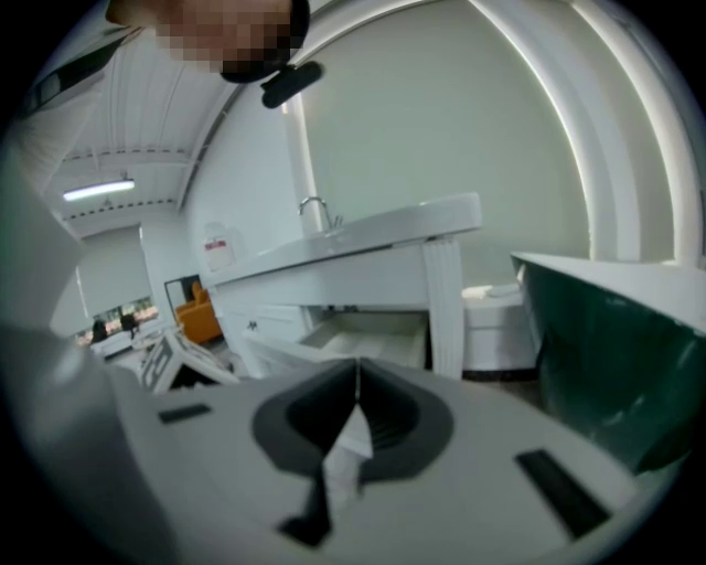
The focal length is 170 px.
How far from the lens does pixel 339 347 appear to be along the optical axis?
0.379 metres

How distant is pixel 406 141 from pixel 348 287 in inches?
32.74

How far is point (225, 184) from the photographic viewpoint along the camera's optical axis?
1.268m

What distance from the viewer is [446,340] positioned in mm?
240

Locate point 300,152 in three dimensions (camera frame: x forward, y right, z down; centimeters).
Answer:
(89.7, -37.1, -83.4)

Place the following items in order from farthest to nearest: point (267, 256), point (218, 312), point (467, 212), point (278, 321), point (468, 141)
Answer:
point (218, 312)
point (468, 141)
point (278, 321)
point (267, 256)
point (467, 212)

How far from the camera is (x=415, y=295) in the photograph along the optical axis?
0.248 m

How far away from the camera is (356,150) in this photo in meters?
0.792

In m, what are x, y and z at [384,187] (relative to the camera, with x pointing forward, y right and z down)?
(0.790, 0.140, -0.485)

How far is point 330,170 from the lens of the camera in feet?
2.959

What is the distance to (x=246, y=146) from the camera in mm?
995

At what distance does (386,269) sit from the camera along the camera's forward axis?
26.0 cm

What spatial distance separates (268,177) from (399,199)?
893mm

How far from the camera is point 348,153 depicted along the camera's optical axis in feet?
2.694

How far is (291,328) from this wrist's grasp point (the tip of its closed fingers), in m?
0.371

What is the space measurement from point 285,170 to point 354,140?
1.494 feet

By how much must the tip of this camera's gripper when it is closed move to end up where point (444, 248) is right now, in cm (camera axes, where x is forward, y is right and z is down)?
(10.2, 12.5, -9.6)

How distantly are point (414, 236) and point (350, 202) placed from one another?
0.793 meters

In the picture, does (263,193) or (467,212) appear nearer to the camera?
(467,212)

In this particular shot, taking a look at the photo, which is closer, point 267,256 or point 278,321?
point 267,256

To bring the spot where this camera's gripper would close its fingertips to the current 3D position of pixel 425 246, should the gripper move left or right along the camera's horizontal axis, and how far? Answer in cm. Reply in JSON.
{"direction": "right", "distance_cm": 10.2}

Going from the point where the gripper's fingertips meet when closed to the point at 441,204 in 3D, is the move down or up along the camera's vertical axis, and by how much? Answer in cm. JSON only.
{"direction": "up", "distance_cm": 15.2}

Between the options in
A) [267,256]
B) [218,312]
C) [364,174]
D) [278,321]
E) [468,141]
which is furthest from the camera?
[218,312]

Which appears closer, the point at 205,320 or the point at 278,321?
the point at 278,321

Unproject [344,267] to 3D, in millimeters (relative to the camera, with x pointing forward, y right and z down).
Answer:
(297, -23, -23)

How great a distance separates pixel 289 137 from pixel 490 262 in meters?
1.347

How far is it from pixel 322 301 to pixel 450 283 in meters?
0.247
